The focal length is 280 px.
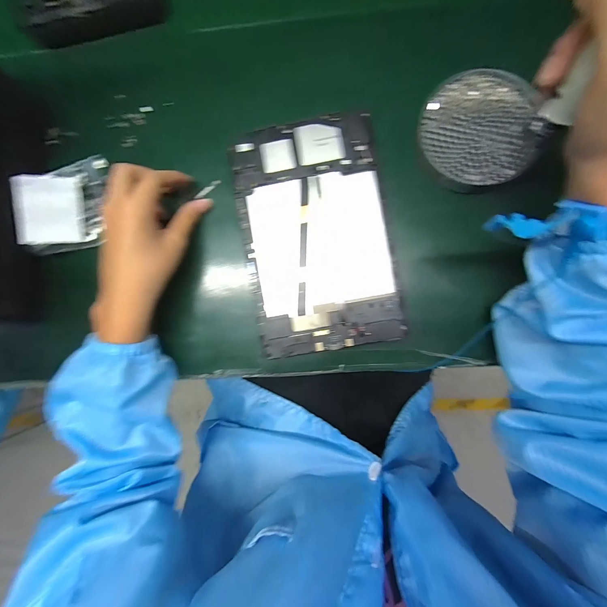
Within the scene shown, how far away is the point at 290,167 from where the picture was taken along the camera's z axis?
291 mm

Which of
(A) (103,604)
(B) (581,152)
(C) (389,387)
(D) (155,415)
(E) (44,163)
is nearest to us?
(B) (581,152)

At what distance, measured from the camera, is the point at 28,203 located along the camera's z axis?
0.945 feet

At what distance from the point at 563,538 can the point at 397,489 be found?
4.79 inches

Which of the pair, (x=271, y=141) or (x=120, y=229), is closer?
(x=120, y=229)

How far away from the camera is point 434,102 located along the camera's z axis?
11.16 inches

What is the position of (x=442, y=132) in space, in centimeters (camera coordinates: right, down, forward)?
(14.3, -17.7, 28.6)

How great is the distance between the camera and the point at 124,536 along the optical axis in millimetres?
234

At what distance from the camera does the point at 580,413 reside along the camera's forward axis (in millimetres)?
232

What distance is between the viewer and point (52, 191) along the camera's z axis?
0.30m

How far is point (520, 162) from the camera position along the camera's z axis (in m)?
0.27

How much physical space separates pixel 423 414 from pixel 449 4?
59.8 centimetres

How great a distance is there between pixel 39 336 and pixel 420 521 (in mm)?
483

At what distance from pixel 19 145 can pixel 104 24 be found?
163 mm

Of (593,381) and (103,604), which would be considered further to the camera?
(593,381)

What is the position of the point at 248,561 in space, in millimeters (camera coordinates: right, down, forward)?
(-43, 202, 216)

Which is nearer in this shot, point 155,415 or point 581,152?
point 581,152

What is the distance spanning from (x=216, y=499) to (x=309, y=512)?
0.601 ft

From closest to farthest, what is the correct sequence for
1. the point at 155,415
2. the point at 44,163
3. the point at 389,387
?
the point at 155,415, the point at 44,163, the point at 389,387

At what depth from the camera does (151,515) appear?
24.6cm

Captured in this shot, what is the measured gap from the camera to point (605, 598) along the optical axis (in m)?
0.18

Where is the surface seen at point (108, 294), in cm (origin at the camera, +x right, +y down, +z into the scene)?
(-18.2, -0.9, 25.8)

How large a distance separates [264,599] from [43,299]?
393 millimetres
